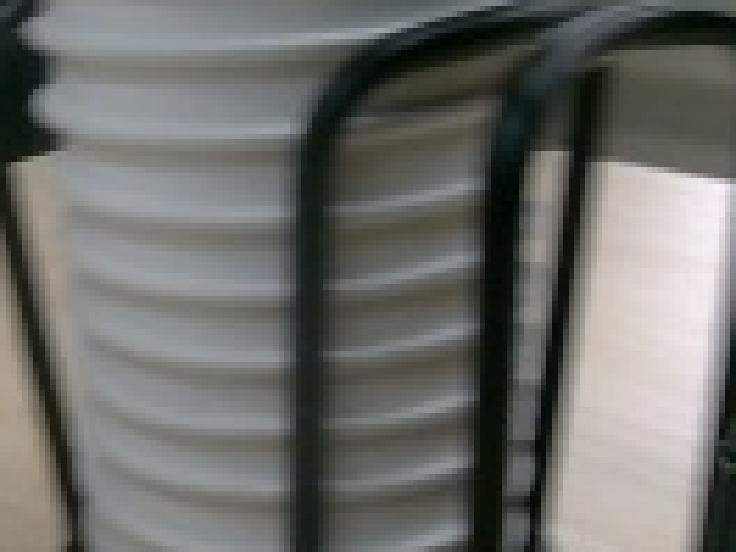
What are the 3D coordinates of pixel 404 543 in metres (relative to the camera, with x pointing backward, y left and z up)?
(-0.209, -0.006, -0.046)

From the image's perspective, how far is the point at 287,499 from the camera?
0.195 m

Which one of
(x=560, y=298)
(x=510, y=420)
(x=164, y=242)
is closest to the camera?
(x=510, y=420)

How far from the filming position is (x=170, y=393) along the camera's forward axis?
200 mm

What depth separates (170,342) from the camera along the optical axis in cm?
19.6

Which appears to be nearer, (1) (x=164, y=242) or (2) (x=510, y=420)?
(2) (x=510, y=420)

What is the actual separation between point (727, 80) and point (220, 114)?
4.875 feet

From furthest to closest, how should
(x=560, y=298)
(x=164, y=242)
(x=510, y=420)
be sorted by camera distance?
(x=560, y=298) → (x=164, y=242) → (x=510, y=420)

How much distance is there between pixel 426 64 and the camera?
0.577 feet

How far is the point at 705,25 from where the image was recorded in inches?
7.42

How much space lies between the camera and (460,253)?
19.7 cm

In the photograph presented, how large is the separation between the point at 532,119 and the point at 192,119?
5.2 centimetres

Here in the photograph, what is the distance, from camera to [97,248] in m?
0.199

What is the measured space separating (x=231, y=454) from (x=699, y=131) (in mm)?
1488

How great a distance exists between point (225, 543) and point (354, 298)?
51 millimetres

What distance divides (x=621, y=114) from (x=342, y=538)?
1521 mm

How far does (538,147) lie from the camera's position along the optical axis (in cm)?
15.8

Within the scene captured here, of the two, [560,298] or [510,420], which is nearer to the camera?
[510,420]

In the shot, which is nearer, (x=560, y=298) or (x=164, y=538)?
(x=164, y=538)

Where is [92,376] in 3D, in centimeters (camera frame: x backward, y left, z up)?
(-21.1, 4.9, -1.8)

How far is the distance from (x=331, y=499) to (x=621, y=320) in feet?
0.753

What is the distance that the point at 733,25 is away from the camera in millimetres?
191

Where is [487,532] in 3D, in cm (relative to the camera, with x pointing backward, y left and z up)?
(-17.1, -1.6, -3.5)
